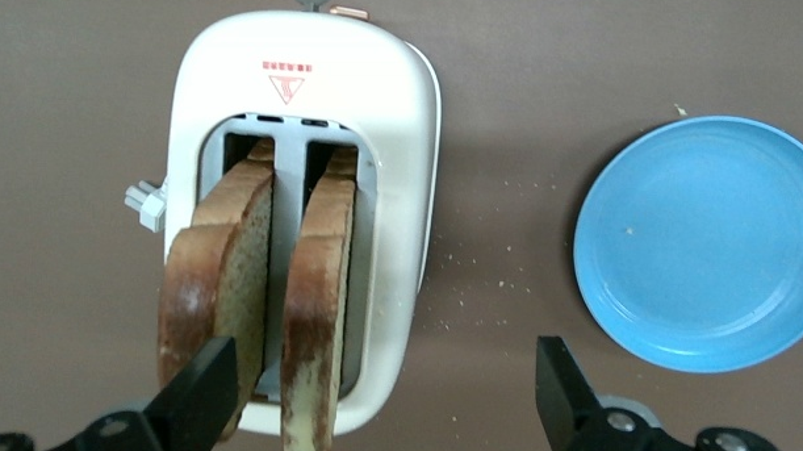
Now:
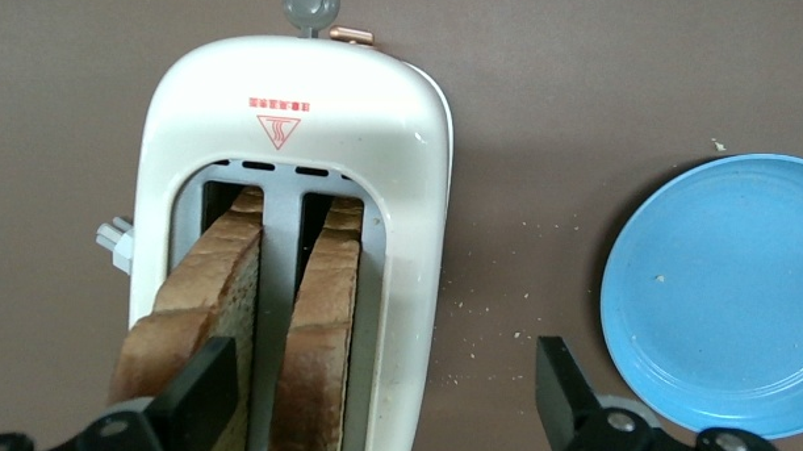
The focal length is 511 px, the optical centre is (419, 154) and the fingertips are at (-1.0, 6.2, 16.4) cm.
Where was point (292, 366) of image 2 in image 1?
[300, 259]
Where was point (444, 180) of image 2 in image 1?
[431, 133]
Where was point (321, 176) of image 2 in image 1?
[322, 127]
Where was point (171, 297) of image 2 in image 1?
[204, 215]
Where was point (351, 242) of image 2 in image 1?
[348, 181]
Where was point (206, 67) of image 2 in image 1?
[226, 36]
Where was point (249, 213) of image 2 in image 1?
[262, 161]
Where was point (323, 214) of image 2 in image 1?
[325, 163]
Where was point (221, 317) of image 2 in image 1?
[243, 234]
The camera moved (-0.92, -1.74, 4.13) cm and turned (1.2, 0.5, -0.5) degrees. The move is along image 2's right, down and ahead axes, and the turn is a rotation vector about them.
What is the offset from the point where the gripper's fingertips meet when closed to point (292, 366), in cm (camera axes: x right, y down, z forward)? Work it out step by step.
In image 1: (300, 259)
Lens distortion: small
Without the rotation = (300, 259) rotated by (-1.2, -0.5, 0.5) degrees = (294, 269)
Parallax in y = 269 - 366 = -97 px
Pixels from centre = 269 - 154 = 115 px
Depth = (focal length × move down - pixels from centre × move ahead) / parallax = (511 × (-1.74) - 115 × 4.13) / (-97) = (-889.14 - 474.95) / (-97) = -1364.09 / (-97) = 14.1 cm
Right of the camera = (x - centre x) × depth / focal length = (292 - 419) × 14.1 / 511 = -3.5 cm
Down from the camera = (y - centre y) × depth / focal length = (366 - 154) × 14.1 / 511 = 5.8 cm
Offset = (right, down, depth) - fingertips = (-3.5, 5.8, 14.1) - (-1.0, 6.2, 16.4) = (-2.5, -0.4, -2.3) cm
Would closing now pinch that exact spot? maybe
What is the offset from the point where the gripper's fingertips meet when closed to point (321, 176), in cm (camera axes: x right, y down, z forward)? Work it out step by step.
In image 1: (322, 127)
Lens distortion: small
Without the rotation = (322, 127) rotated by (-1.2, -0.5, 0.5) degrees = (318, 137)
Parallax in y = 137 - 176 = -39 px
Pixels from centre = 137 - 154 = -17 px
Depth = (focal length × move down - pixels from centre × move ahead) / parallax = (511 × (-1.74) - (-17) × 4.13) / (-39) = (-889.14 - (-70.21)) / (-39) = -818.93 / (-39) = 21.0 cm
Right of the camera = (x - centre x) × depth / focal length = (321 - 419) × 21.0 / 511 = -4.0 cm
Down from the camera = (y - centre y) × depth / focal length = (176 - 154) × 21.0 / 511 = 0.9 cm
Offset = (right, down, depth) - fingertips = (-4.0, 0.9, 21.0) - (-1.0, 6.2, 16.4) = (-3.0, -5.3, 4.6) cm
Would closing now pinch that exact spot? no
